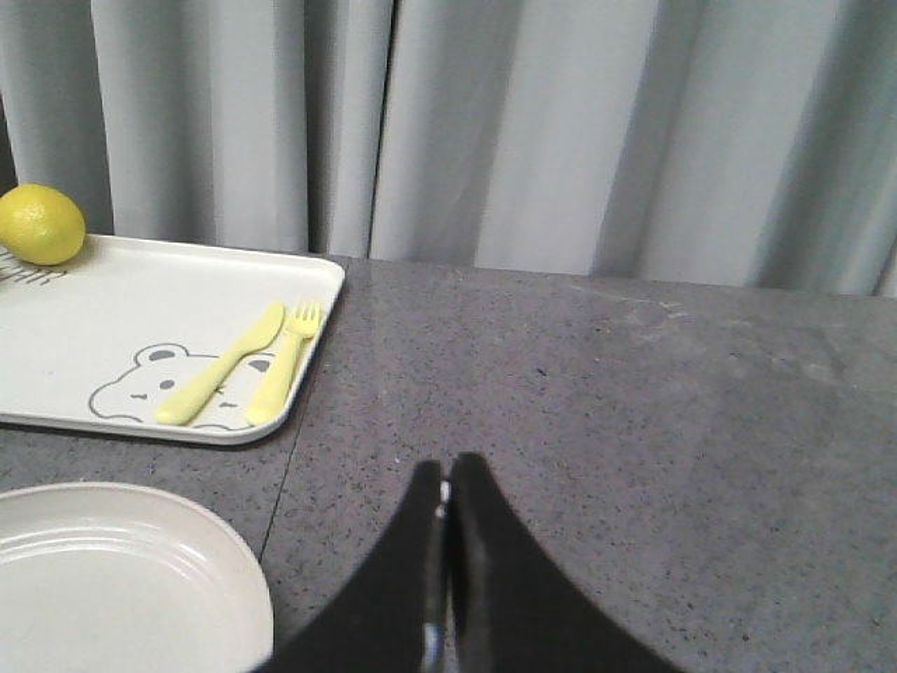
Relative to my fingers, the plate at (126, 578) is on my left.
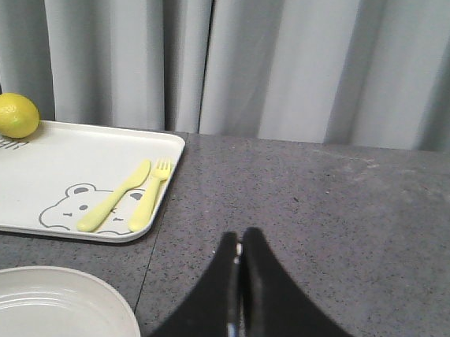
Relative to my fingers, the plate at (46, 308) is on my left.
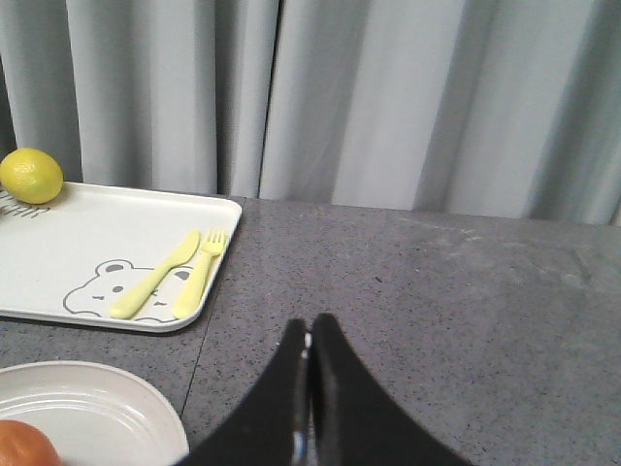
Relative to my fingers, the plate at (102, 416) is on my left.
